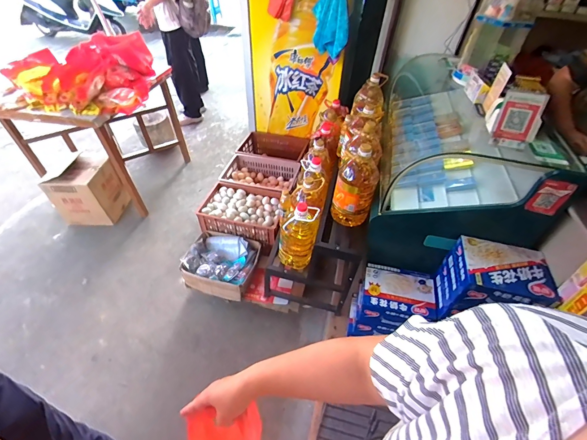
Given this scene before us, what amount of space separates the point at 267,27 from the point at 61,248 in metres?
1.838

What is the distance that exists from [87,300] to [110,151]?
0.828 m

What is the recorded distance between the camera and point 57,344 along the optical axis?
147.3 cm

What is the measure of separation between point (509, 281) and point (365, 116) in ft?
2.743

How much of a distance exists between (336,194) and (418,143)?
0.455 meters

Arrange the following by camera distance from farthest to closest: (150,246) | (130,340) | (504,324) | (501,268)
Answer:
(150,246), (130,340), (501,268), (504,324)

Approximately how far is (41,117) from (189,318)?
4.449ft

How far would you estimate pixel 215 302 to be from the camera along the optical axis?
1.657 meters

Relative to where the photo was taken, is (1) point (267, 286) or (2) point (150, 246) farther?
(2) point (150, 246)

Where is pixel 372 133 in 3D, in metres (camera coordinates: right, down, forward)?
(0.317, -0.344, 1.228)

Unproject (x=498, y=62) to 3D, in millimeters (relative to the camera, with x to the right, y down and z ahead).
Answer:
(784, -604, 1176)

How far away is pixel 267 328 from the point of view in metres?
1.576

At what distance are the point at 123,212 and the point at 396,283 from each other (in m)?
1.823

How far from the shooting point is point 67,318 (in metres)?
1.573

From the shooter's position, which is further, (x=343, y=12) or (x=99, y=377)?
(x=343, y=12)

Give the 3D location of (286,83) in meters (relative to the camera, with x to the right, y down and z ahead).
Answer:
(-0.046, -0.888, 1.993)

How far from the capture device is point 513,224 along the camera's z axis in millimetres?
1061

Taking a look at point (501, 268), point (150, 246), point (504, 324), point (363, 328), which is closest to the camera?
point (504, 324)

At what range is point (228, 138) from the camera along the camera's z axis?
9.300 feet

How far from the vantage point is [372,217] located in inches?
46.08

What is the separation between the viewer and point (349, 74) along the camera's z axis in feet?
7.834

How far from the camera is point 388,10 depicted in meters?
1.773

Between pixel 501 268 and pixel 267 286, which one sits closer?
pixel 501 268
